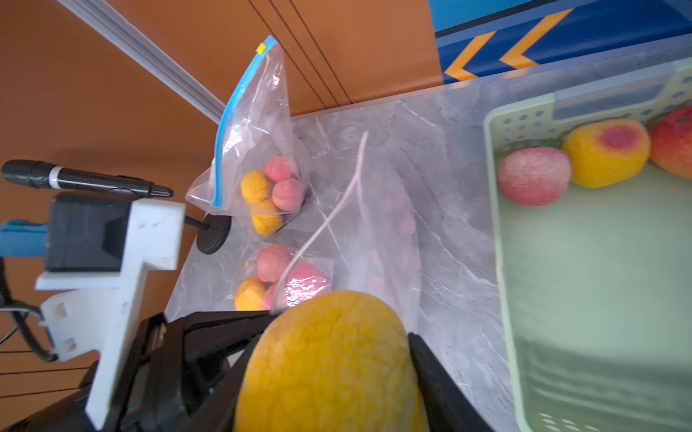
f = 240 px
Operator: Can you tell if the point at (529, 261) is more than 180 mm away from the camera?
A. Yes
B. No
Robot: A
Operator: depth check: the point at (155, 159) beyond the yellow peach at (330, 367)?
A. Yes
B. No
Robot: A
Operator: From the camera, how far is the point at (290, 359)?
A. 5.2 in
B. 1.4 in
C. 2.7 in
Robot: C
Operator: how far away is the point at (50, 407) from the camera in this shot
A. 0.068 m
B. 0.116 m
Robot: B
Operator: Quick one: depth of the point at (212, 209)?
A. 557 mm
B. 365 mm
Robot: B
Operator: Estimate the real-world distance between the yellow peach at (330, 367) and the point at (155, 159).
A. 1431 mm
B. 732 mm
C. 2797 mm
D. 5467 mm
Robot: B
